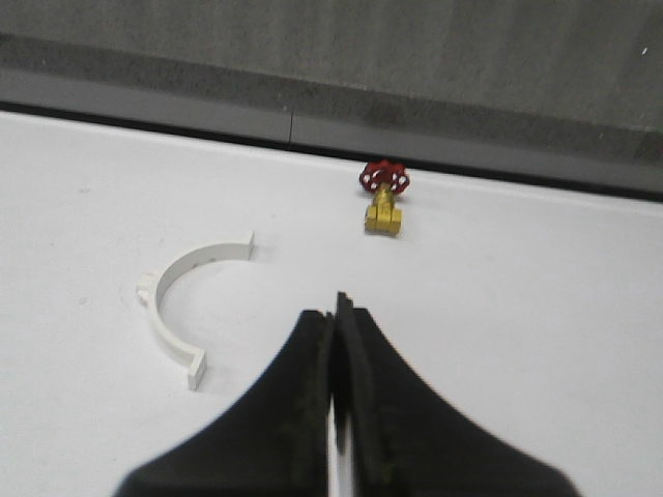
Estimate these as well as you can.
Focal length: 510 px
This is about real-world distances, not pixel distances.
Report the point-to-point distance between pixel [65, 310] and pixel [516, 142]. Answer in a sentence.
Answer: The actual distance between pixel [65, 310] and pixel [516, 142] is close to 46.3 cm.
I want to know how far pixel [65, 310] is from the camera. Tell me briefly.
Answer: The z-distance from the camera to pixel [65, 310] is 39.2 cm.
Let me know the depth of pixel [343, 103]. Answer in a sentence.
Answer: From the look of it, pixel [343, 103] is 54.3 cm from the camera.
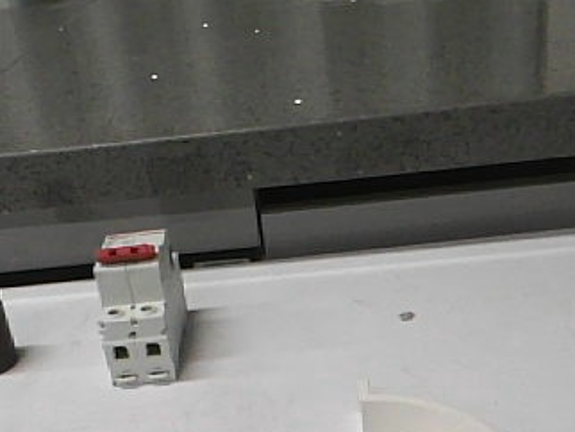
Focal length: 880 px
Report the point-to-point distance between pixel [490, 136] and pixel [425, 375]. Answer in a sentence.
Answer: The actual distance between pixel [490, 136] and pixel [425, 375] is close to 17.3 cm.
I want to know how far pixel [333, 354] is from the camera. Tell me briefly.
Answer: The z-distance from the camera to pixel [333, 354] is 48.4 cm.
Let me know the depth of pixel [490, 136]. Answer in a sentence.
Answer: From the look of it, pixel [490, 136] is 55.6 cm from the camera.
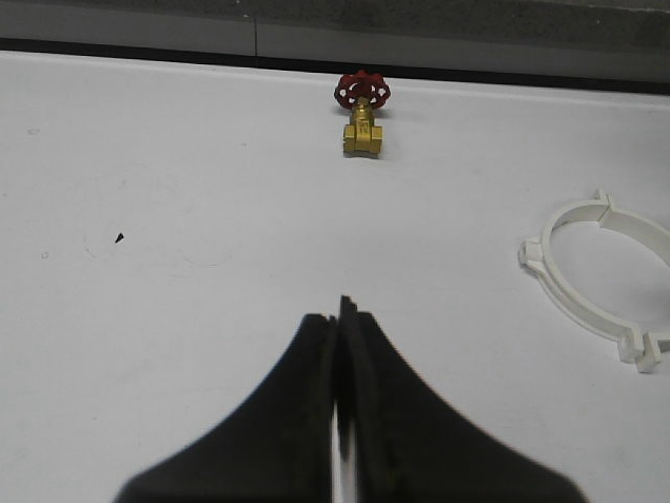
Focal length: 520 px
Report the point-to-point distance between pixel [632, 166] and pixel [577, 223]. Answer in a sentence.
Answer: The actual distance between pixel [632, 166] and pixel [577, 223] is close to 10.2 cm.
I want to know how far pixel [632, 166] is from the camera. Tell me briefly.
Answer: The z-distance from the camera to pixel [632, 166] is 48.5 cm.
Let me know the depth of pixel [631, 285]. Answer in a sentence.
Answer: From the look of it, pixel [631, 285] is 40.7 cm from the camera.
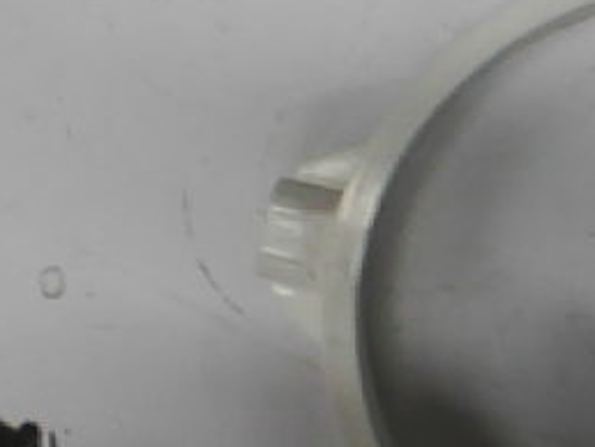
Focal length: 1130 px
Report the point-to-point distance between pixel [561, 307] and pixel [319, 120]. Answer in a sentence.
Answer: The actual distance between pixel [561, 307] and pixel [319, 120] is close to 5.3 cm.
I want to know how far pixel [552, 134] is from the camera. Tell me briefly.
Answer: The z-distance from the camera to pixel [552, 134] is 19.3 cm.
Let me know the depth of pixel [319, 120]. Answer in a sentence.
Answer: From the look of it, pixel [319, 120] is 19.9 cm from the camera.
